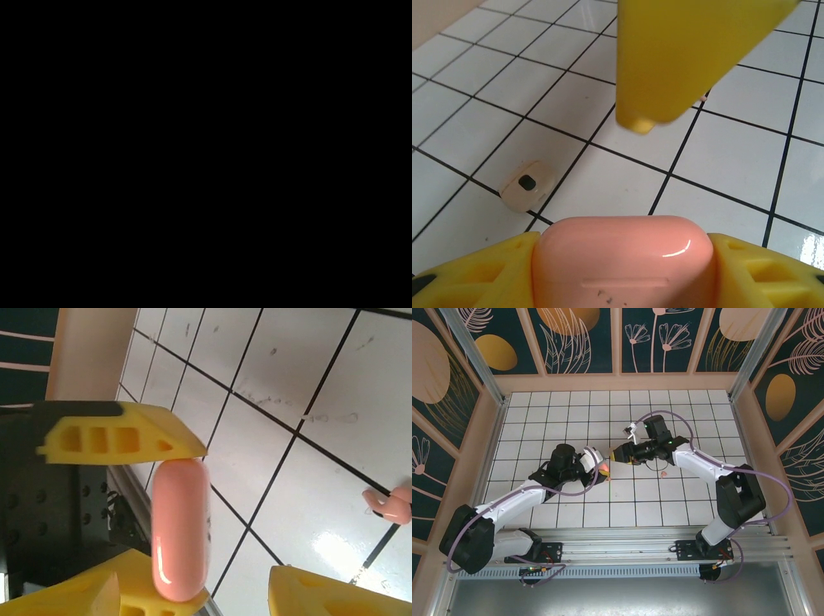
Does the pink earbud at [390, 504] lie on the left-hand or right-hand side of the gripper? Right.
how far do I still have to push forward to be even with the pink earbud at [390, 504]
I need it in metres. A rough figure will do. 0.10 metres.
